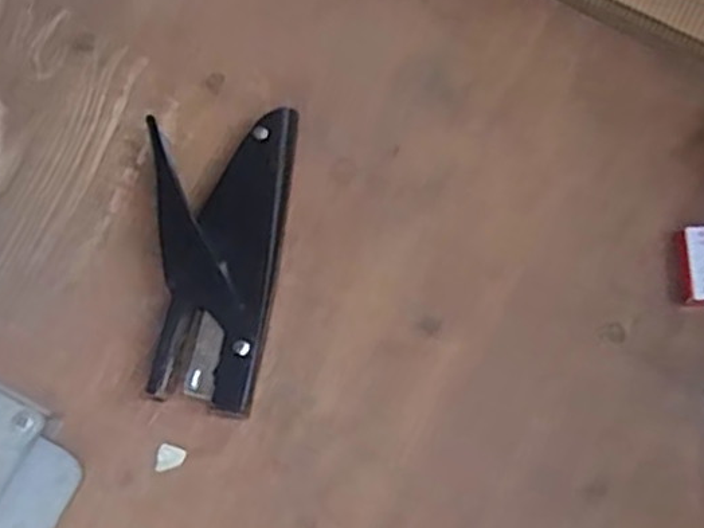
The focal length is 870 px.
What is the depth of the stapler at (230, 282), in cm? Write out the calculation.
Edges: (246, 131), (244, 417)
True size ≈ 14.1 cm
Size in pixels = √((246 − 244)² + (417 − 131)²) = 286 px
Distance from the camera = focal length × true size ÷ size in pixels = 870 × 14.1 ÷ 286 = 42.9 cm
